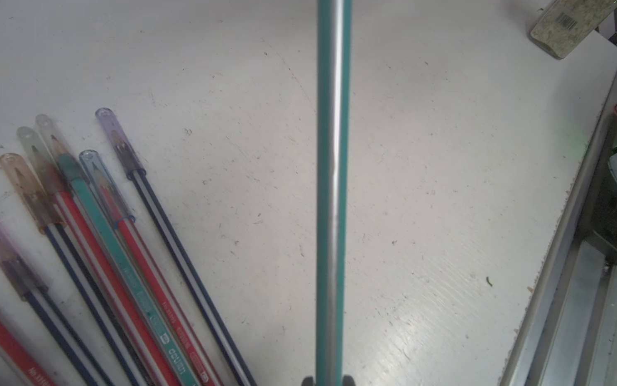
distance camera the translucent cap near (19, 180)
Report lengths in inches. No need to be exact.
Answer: 6
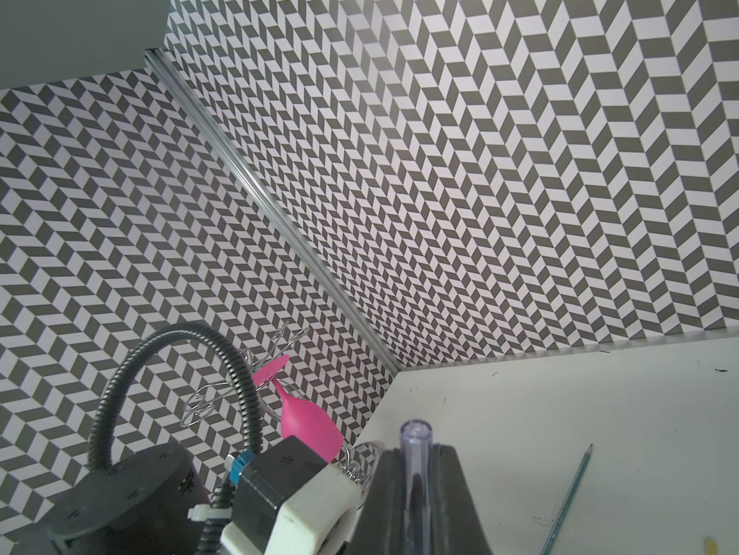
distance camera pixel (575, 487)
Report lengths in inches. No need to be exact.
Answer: 14
